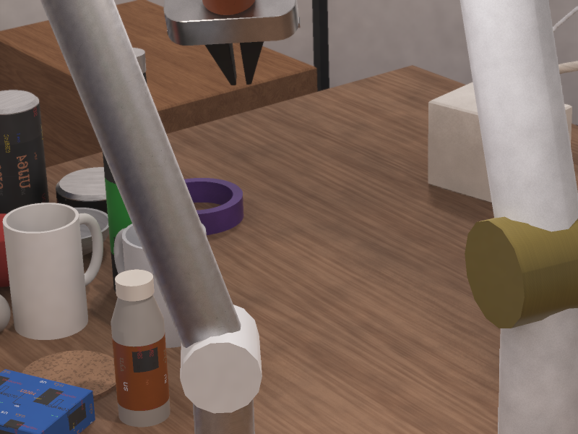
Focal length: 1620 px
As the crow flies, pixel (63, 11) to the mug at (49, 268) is 0.43 meters.
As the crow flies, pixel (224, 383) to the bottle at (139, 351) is 0.16 meters.
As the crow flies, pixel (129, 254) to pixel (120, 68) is 0.37 meters.
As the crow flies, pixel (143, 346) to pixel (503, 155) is 0.36 meters.
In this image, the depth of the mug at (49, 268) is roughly 1.42 meters.
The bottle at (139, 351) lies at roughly 1.28 meters from the camera.
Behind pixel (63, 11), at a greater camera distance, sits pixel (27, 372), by 0.35 meters.
